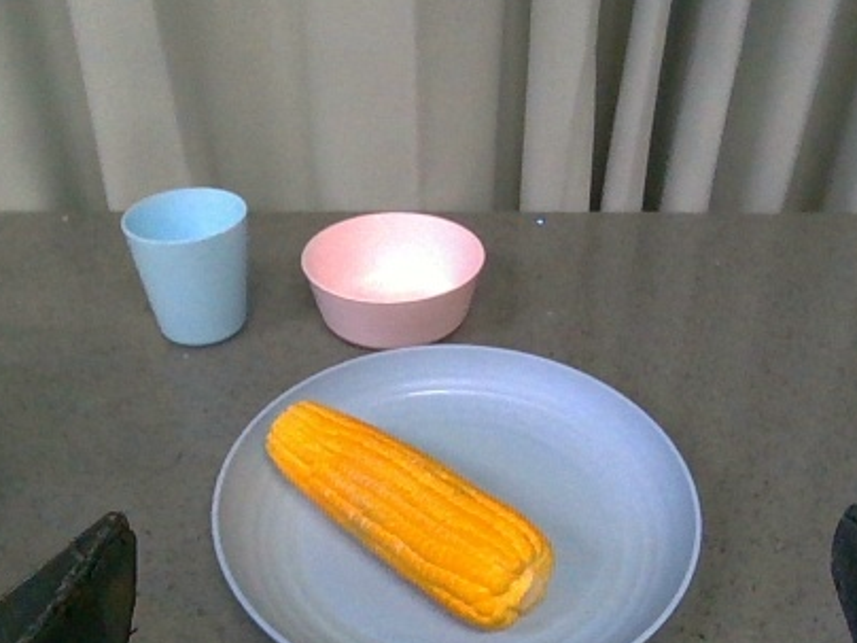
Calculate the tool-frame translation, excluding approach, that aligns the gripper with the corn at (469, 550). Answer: right: 15 millimeters; down: 179 millimeters
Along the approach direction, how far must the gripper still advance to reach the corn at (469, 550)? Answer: 184 millimeters
